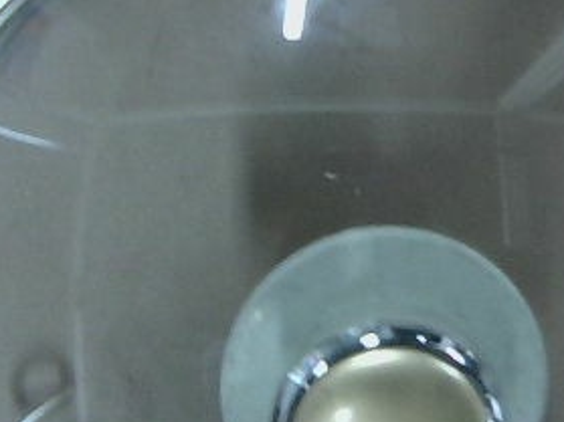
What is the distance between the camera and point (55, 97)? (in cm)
23.1 cm or so.
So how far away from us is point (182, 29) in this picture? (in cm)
I'd say 22.5 cm.
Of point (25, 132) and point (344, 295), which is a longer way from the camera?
Point (25, 132) is the more distant one.
